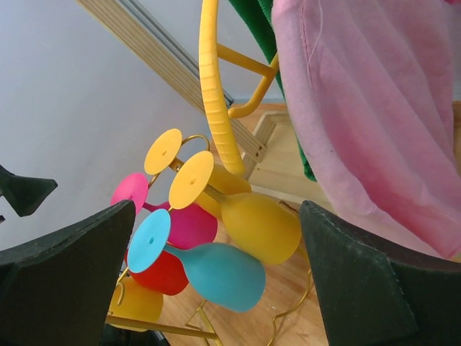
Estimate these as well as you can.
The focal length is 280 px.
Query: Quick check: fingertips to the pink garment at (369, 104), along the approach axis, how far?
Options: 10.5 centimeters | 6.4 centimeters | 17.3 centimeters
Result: 6.4 centimeters
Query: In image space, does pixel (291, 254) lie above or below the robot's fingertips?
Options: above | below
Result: below
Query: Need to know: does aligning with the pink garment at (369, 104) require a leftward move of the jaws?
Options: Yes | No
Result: No
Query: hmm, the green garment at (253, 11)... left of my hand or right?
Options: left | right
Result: right
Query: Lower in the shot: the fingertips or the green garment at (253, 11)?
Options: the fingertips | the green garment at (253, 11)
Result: the fingertips
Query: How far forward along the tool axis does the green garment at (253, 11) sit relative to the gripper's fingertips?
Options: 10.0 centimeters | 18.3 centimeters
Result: 10.0 centimeters
